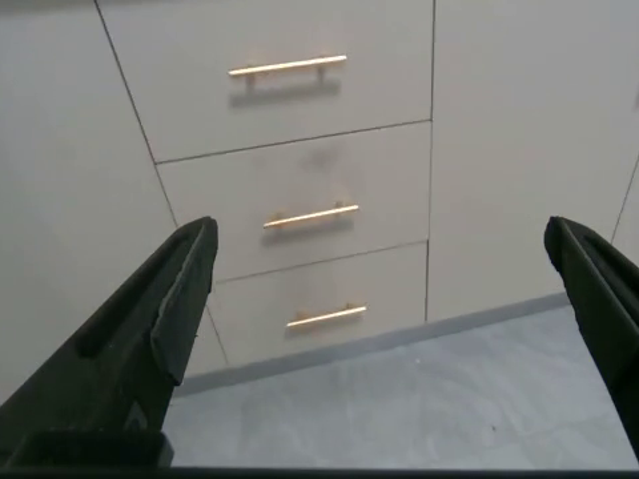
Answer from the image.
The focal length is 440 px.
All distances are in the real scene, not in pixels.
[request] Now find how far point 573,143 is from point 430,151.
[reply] 25.1 centimetres
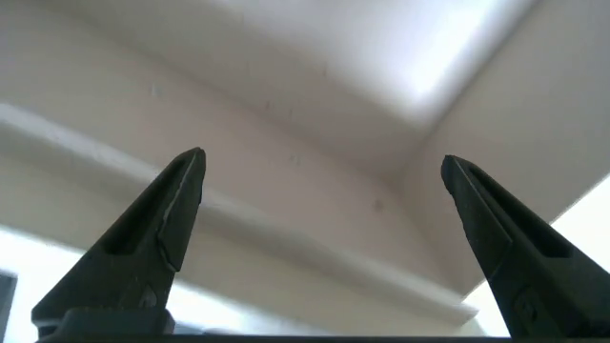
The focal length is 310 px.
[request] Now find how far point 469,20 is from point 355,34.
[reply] 9.1 centimetres
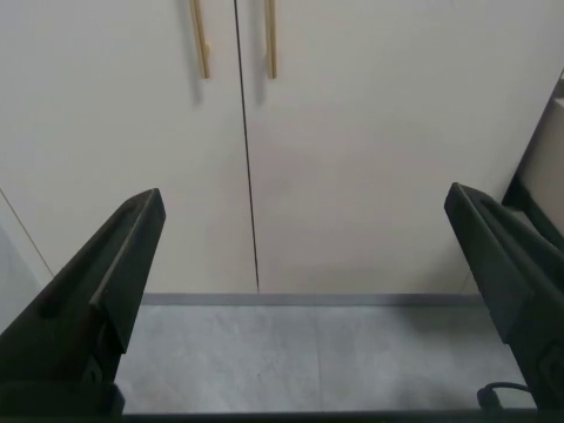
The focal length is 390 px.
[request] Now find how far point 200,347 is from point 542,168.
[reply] 66.9 centimetres
